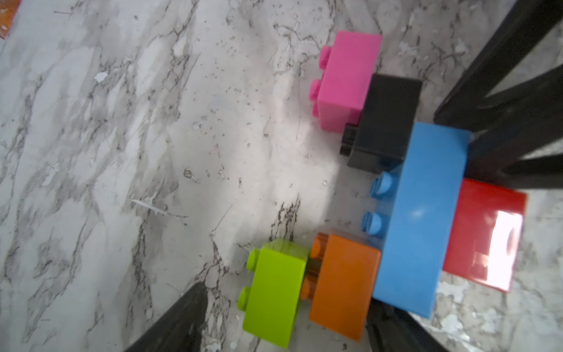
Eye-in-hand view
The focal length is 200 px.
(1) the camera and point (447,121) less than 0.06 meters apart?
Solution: no
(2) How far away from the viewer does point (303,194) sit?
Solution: It's 0.114 meters away.
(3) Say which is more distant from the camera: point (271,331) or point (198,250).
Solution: My answer is point (198,250).
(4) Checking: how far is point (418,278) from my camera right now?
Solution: That's 0.069 meters.
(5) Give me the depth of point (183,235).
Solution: Roughly 0.127 meters from the viewpoint.
